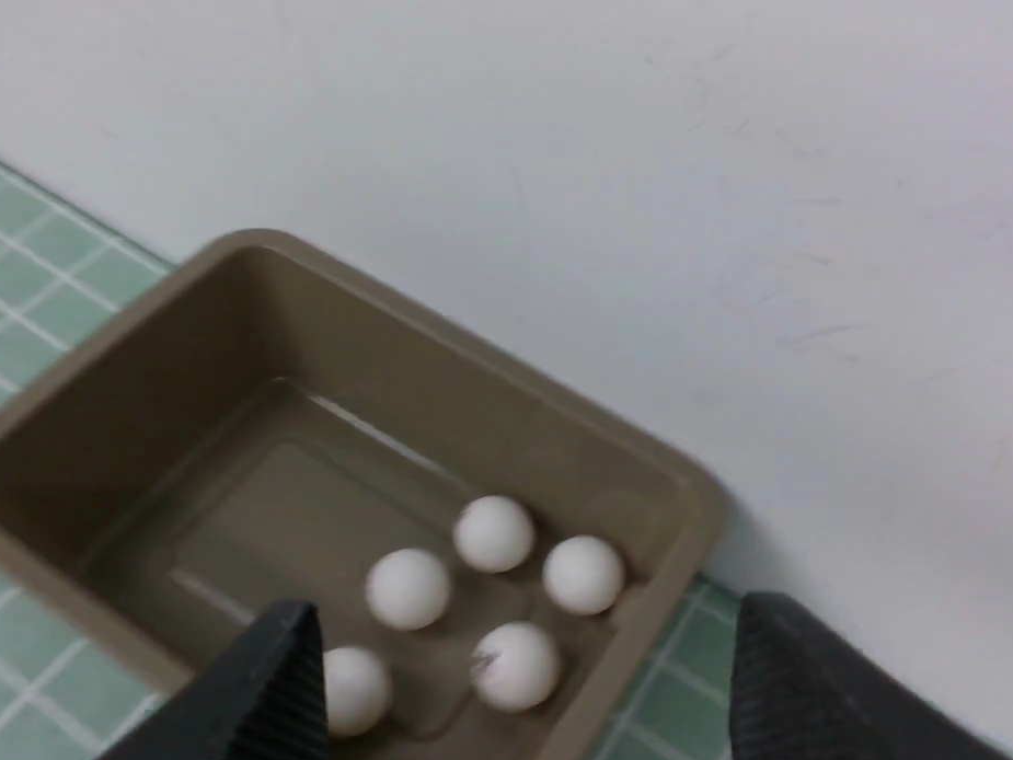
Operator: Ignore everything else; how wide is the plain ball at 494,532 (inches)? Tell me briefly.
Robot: Around 1.5 inches, I'd say.
